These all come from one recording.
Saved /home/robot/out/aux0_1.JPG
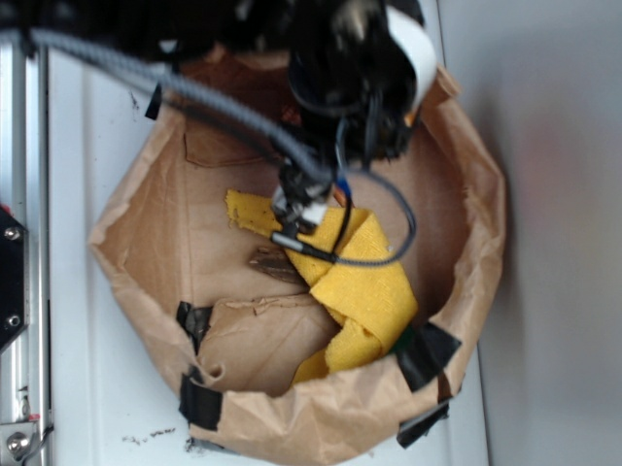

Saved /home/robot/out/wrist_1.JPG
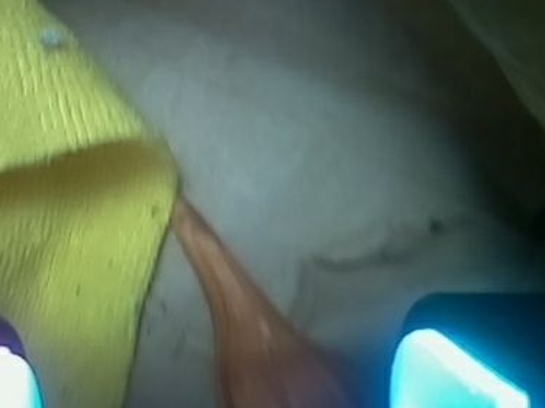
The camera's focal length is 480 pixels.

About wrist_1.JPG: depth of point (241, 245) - 12.5 centimetres
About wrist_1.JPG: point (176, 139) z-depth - 12.5 centimetres
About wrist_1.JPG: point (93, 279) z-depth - 11.8 centimetres
